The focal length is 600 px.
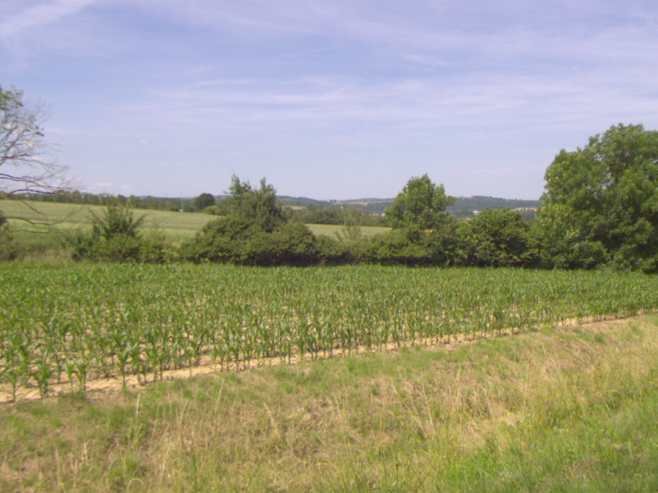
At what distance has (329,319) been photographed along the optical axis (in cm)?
1387

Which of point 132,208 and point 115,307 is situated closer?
point 115,307

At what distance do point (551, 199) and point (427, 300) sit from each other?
34.6 meters

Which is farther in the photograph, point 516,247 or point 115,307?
point 516,247

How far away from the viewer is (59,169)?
41694mm

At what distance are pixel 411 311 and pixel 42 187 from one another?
3126 cm

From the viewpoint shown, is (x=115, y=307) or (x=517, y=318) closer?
(x=115, y=307)

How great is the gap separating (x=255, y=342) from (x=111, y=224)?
22.9 metres

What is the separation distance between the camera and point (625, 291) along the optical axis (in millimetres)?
23820

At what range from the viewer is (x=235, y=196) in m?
38.4

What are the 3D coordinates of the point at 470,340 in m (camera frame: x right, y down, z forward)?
(3.42, 2.18, 14.51)

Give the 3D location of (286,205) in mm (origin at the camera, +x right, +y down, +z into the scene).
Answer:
(-2687, -2500, 38677)

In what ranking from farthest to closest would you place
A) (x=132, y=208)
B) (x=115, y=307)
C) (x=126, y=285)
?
(x=132, y=208)
(x=126, y=285)
(x=115, y=307)

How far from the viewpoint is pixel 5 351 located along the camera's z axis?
953 cm

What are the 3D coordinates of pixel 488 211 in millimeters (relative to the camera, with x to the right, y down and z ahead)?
(11858, -2462, 44636)

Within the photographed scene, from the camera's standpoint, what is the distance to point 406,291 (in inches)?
819

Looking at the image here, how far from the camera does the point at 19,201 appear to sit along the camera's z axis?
40436 millimetres

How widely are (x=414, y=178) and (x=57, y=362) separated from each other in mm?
32608

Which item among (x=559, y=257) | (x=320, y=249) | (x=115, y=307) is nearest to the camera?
(x=115, y=307)

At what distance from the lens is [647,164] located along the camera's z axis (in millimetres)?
45114

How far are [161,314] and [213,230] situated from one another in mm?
20955

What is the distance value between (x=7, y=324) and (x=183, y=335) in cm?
377

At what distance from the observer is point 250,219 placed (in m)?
36.0
